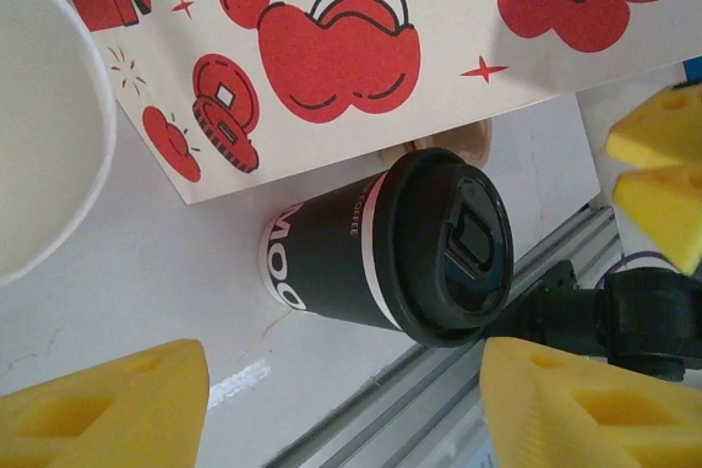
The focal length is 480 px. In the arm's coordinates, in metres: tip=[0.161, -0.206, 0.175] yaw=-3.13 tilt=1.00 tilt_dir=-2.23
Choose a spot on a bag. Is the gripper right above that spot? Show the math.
Bag: at (348, 25)
Spot straight below the gripper: (81, 338)
Error right in the image ≈ 0.021 m
Error up in the image ≈ 0.093 m
Image right, in the arm's axes = (cos(yaw), sin(yaw)) = (cos(-3.13), sin(-3.13)) = (-1.000, -0.012)
Image up, in the arm's axes = (-sin(yaw), cos(yaw)) = (0.012, -1.000)
Move = error right × image right + error up × image up = 0.021 × (-1.000, -0.012) + 0.093 × (0.012, -1.000) = (-0.020, -0.093) m
New position = tip + move = (0.161, -0.206) + (-0.020, -0.093) = (0.141, -0.299) m
Length of the move = √((-0.020)² + (-0.093)²) = 0.095 m
Lined up (within 0.02 m)? 0.095 ≥ 0.02, so no
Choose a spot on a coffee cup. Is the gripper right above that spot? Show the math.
Coffee cup: at (398, 256)
Spot straight below the gripper: (81, 338)
Error right in the image ≈ 0.079 m
Error up in the image ≈ 0.031 m
Image right, in the arm's axes = (cos(yaw), sin(yaw)) = (cos(-3.13), sin(-3.13)) = (-1.000, -0.012)
Image up, in the arm's axes = (-sin(yaw), cos(yaw)) = (0.012, -1.000)
Move = error right × image right + error up × image up = 0.079 × (-1.000, -0.012) + 0.031 × (0.012, -1.000) = (-0.079, -0.032) m
New position = tip + move = (0.161, -0.206) + (-0.079, -0.032) = (0.082, -0.238) m
Length of the move = √((-0.079)² + (-0.032)²) = 0.085 m
Lined up (within 0.02 m)? 0.085 ≥ 0.02, so no
